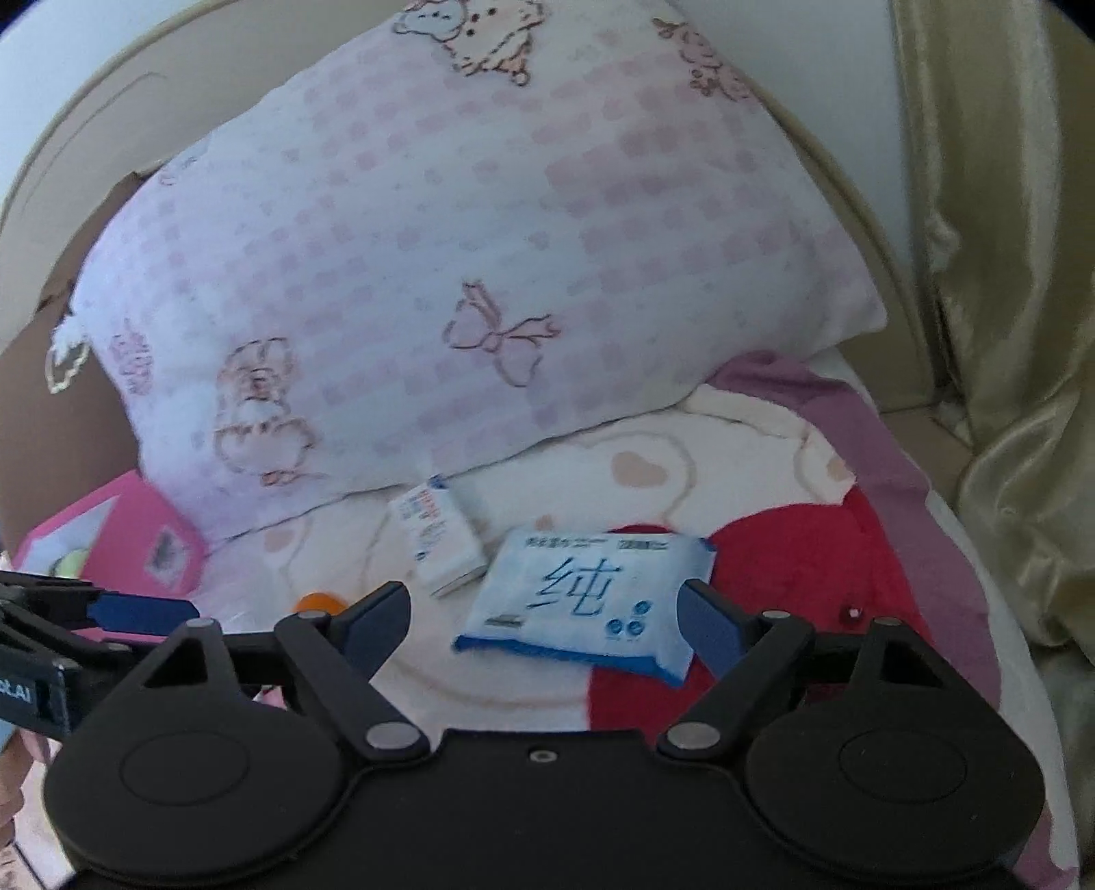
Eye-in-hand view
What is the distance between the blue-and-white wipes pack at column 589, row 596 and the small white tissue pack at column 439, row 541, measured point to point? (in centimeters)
10 cm
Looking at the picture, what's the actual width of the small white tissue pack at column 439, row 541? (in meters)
0.04 m
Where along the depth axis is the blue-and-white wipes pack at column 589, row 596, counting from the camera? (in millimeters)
242 mm
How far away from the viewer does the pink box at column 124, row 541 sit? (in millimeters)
300 mm
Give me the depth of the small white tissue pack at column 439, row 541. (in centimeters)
30 cm
